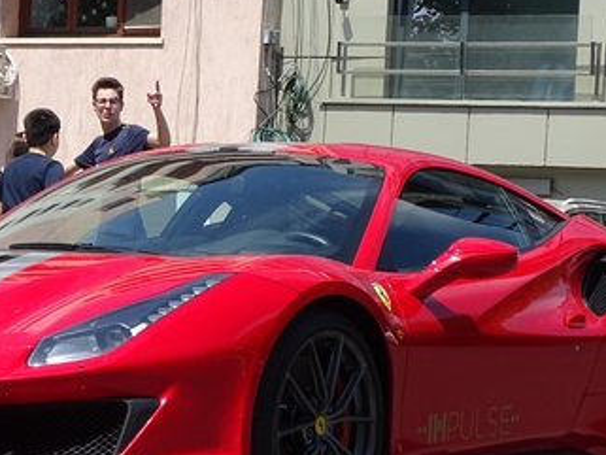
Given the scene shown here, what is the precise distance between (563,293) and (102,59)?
19.9 metres

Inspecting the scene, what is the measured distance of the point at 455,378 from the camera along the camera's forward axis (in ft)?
24.3

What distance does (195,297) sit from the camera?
655cm

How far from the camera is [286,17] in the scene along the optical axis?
26.9 metres

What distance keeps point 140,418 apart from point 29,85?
72.8ft

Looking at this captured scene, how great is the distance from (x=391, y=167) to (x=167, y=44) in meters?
19.5

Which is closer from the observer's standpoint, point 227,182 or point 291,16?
point 227,182

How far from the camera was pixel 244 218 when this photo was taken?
7518mm

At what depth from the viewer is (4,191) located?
40.3ft

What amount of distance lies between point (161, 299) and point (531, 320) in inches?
69.5

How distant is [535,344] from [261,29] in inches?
756

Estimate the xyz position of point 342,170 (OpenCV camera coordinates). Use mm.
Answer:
(138, -197, 7837)

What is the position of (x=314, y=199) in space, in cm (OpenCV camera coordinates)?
(4, -10, 762)

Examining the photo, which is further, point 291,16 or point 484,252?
point 291,16

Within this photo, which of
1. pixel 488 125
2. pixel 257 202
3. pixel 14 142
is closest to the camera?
pixel 257 202

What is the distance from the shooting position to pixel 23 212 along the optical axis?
8.19 m

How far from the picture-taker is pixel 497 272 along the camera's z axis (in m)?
7.61

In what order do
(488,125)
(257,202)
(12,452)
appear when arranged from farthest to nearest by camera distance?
(488,125), (257,202), (12,452)

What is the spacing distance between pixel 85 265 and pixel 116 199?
3.27 ft

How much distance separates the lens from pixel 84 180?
8326mm

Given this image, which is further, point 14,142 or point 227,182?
point 14,142

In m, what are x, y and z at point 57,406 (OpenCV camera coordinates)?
(-0.69, 0.50, 6.32)

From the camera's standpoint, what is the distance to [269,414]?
656cm
